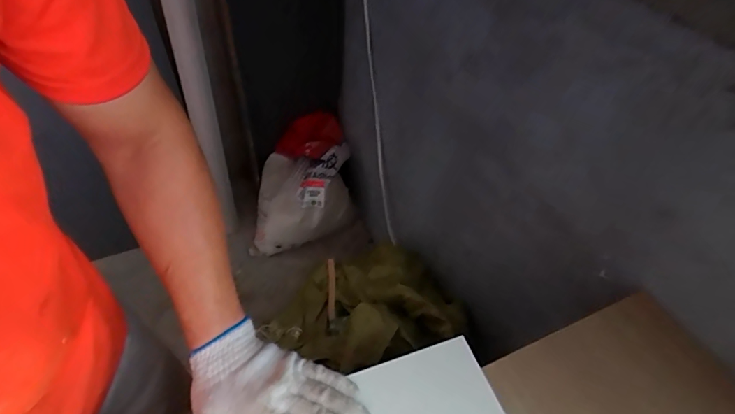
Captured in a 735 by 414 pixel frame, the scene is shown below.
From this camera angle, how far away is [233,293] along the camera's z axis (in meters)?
0.44

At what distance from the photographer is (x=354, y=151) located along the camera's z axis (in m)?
1.46

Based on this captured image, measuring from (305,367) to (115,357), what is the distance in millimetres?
261

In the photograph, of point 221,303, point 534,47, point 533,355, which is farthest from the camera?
point 534,47

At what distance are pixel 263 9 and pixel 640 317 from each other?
145.9 centimetres

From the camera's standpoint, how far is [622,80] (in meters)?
0.54

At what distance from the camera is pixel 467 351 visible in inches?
18.45

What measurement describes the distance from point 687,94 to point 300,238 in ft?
3.74

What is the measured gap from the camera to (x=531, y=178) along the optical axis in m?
0.78

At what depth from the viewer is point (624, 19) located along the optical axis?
1.214 feet

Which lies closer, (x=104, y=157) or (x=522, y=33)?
(x=104, y=157)

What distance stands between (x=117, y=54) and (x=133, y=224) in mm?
171

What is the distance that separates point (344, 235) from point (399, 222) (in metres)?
0.29

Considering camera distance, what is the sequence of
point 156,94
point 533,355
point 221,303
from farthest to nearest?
point 533,355 → point 221,303 → point 156,94

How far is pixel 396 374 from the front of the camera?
1.471ft

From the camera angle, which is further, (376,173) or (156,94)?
(376,173)

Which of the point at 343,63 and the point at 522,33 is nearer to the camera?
the point at 522,33

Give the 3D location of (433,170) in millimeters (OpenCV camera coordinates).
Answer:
(163, -90, 1022)

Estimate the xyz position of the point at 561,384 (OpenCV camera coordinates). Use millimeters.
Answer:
(216, 198, 461)

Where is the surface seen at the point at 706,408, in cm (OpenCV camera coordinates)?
(36.3, 21.5, 44.3)

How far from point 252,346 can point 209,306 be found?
6.3cm

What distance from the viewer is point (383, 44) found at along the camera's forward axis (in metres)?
1.05

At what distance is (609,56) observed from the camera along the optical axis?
0.48m
